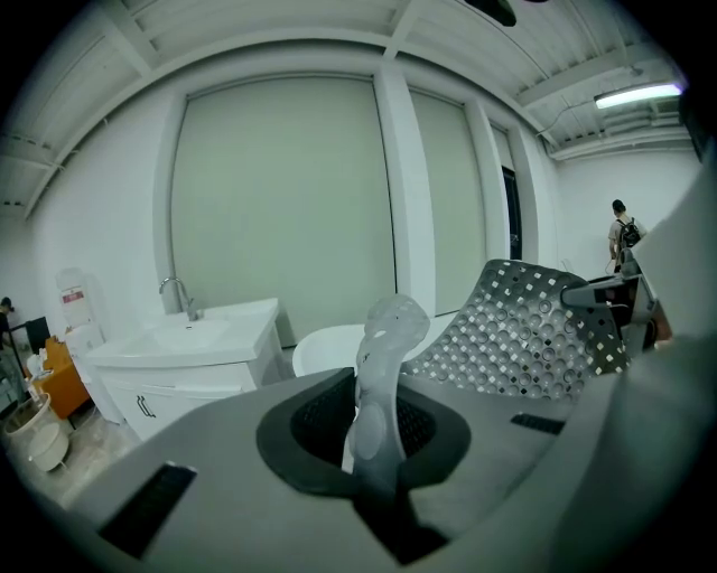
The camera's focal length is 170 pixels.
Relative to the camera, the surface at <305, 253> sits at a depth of 1042 millimeters.
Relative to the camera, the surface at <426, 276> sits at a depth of 1111 millimeters.
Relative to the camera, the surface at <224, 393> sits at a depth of 432 millimeters.
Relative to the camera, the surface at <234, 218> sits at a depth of 890 millimeters.
